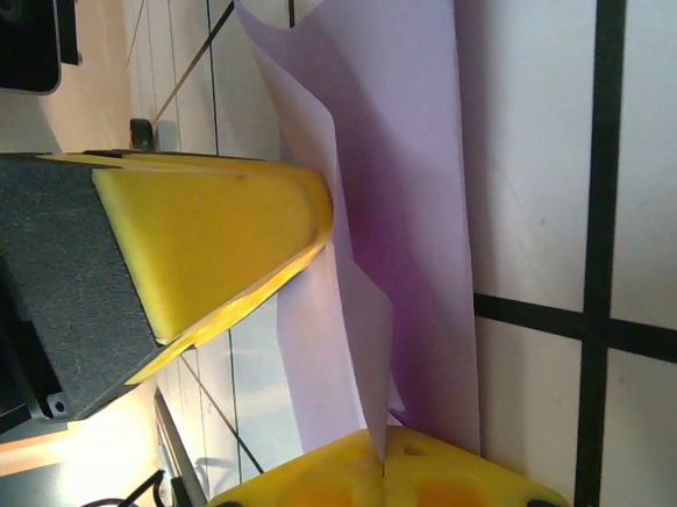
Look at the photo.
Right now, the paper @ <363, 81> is 78 millimetres from the gripper tips.
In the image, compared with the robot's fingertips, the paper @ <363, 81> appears higher.
